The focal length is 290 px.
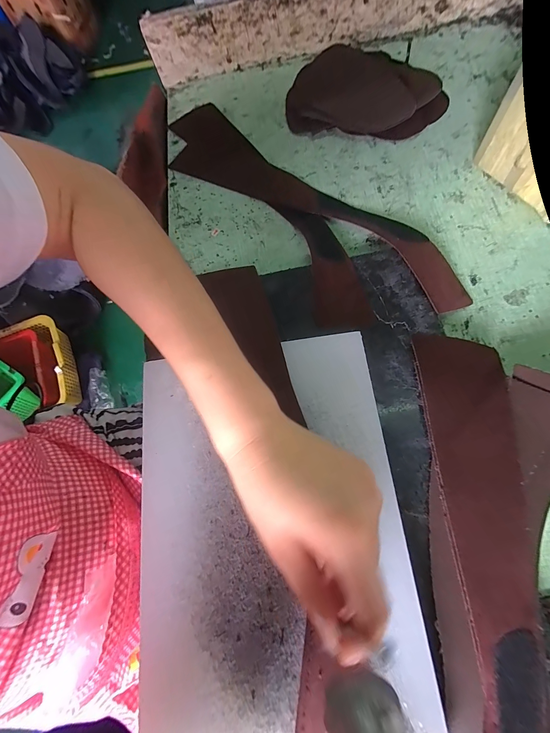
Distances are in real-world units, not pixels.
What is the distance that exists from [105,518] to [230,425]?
0.253 meters

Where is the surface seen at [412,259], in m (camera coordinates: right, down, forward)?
(0.141, -0.109, 0.298)

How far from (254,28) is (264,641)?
0.691 metres

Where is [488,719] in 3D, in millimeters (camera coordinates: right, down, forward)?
(137, 227, 187)

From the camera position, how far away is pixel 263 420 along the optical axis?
7.00 inches

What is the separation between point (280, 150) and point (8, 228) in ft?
1.132

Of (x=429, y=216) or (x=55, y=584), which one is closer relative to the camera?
(x=55, y=584)

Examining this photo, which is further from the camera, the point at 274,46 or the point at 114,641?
the point at 274,46

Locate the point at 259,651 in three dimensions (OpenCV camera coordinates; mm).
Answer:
(-11, 195, 198)

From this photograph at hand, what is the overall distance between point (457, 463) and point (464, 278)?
7.84 inches

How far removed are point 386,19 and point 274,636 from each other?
724 mm

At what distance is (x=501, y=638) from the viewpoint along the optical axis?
19.4 centimetres

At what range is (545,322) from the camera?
0.292 metres

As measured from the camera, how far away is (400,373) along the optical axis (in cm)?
26.9

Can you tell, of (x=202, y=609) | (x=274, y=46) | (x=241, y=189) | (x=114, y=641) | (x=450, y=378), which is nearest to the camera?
(x=202, y=609)

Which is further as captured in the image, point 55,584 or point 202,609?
point 55,584

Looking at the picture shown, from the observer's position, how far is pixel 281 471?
0.160 m

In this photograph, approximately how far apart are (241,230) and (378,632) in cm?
38.2

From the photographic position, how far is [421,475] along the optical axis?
24.5 cm

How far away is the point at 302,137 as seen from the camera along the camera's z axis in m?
0.388

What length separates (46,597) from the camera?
267 mm

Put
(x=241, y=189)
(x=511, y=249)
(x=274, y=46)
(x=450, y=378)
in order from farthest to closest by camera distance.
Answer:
(x=274, y=46) → (x=241, y=189) → (x=511, y=249) → (x=450, y=378)

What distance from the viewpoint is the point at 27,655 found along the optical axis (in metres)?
0.258
